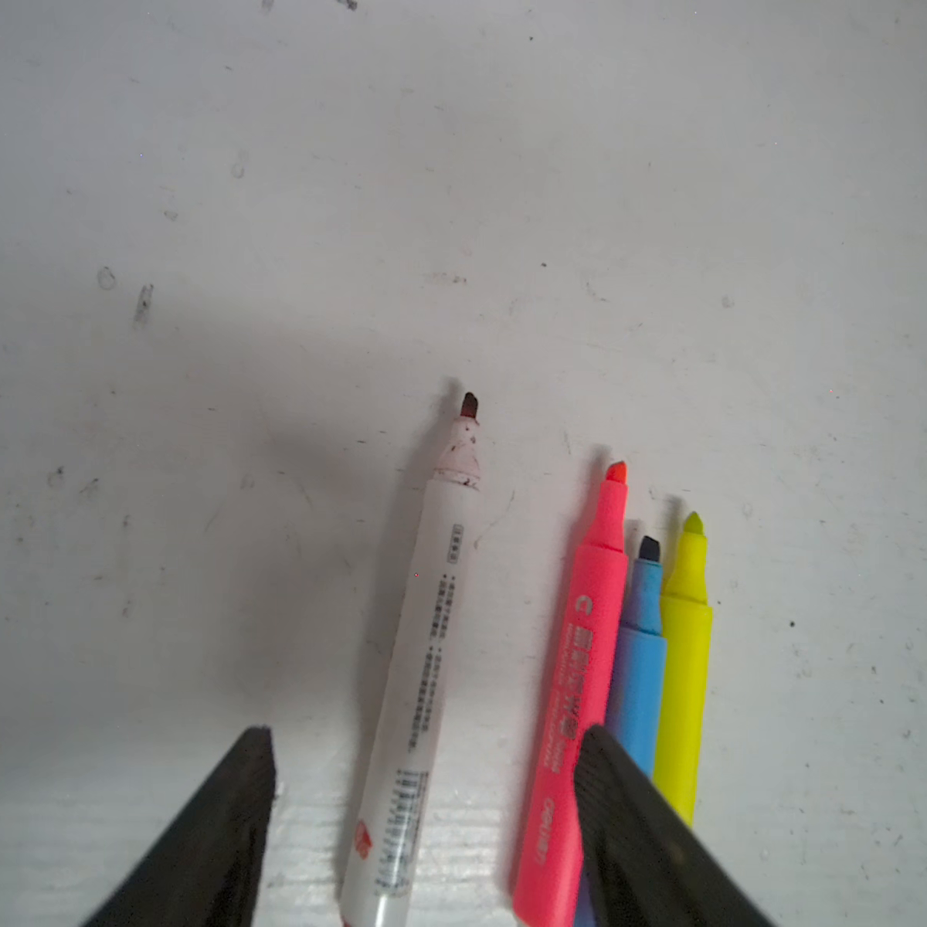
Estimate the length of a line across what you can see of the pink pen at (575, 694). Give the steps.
Actual span ≈ 1.5 cm
Opposite edges: (549, 690), (606, 699)
Apparent span = sqrt((606 - 549)^2 + (699 - 690)^2) = 58 px
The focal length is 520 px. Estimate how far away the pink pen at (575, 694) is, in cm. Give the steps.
Depth = focal length * actual span / apparent span = 520 * 1.5 / 58 = 13.4 cm
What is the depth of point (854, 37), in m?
0.224
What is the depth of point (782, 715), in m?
0.174
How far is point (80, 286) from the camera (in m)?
0.132
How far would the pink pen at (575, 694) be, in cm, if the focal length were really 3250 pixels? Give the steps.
Depth = focal length * actual span / apparent span = 3250 * 1.5 / 58 = 84.1 cm
